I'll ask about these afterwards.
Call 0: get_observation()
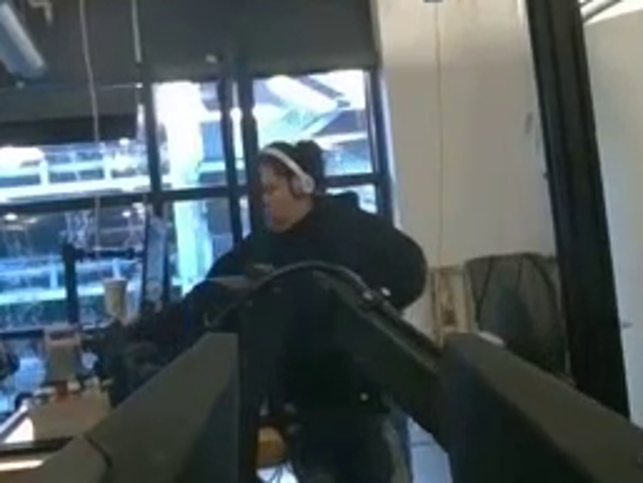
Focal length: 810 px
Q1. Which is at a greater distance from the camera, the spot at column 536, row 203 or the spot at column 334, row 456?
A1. the spot at column 536, row 203

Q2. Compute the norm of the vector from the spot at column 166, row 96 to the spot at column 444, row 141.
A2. 5.0 ft

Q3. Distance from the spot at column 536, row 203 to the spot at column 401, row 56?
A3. 3.5 ft

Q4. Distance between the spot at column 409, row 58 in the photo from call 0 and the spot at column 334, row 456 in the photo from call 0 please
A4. 8.9 ft

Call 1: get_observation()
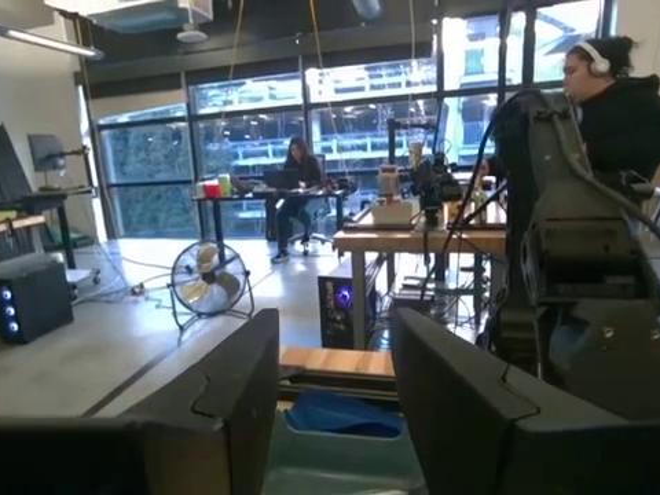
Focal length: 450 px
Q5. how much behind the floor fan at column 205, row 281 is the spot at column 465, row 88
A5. 2.4 ft

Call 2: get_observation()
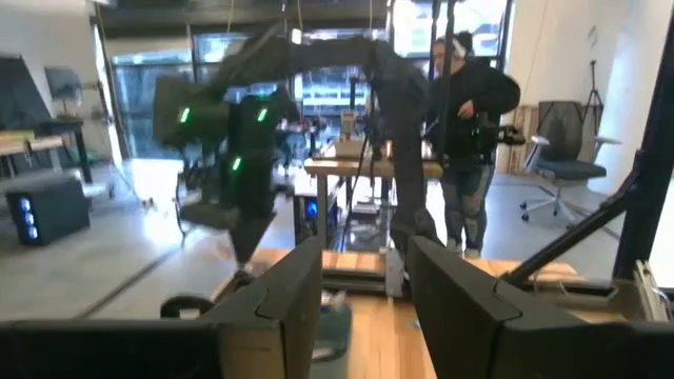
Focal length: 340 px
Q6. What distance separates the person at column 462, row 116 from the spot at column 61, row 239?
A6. 11.5 ft

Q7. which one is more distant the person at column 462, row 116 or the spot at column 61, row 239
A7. the spot at column 61, row 239

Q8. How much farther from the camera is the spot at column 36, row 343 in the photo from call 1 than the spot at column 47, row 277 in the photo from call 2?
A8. 2.2 ft

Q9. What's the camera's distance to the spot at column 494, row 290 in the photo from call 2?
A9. 0.2 ft

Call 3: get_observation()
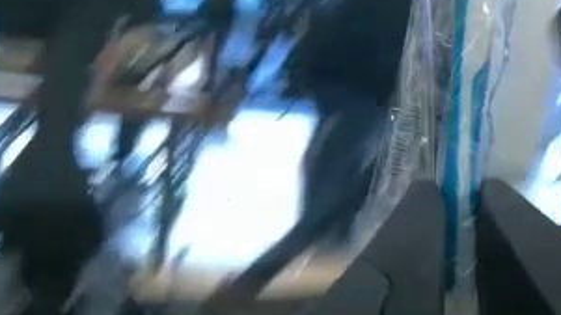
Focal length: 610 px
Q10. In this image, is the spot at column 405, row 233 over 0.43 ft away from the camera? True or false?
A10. false

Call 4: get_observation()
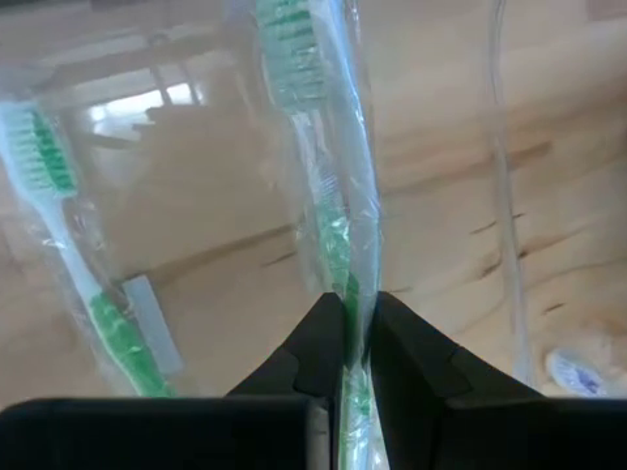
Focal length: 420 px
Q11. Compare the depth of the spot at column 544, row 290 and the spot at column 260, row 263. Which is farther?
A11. the spot at column 544, row 290

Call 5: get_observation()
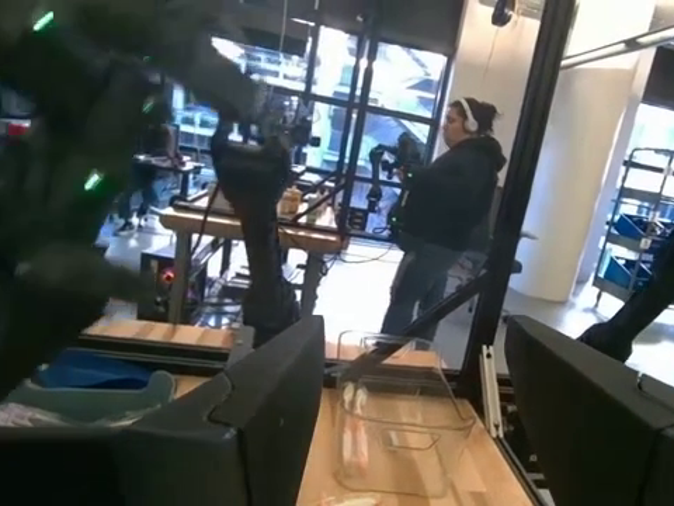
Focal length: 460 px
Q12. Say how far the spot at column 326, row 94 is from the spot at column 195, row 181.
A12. 4.4 ft

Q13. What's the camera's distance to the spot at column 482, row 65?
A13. 13.6 ft

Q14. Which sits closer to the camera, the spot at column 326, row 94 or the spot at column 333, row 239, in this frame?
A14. the spot at column 333, row 239

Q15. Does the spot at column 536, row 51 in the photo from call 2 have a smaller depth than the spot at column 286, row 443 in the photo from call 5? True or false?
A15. false

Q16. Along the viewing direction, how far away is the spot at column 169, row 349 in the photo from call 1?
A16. 9.5 ft

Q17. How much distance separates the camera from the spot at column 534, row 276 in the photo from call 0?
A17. 12.1 ft

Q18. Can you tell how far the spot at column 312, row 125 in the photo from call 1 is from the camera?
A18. 14.8 ft

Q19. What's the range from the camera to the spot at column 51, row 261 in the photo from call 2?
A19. 8.8 ft

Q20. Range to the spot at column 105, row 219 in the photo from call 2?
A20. 11.6 ft

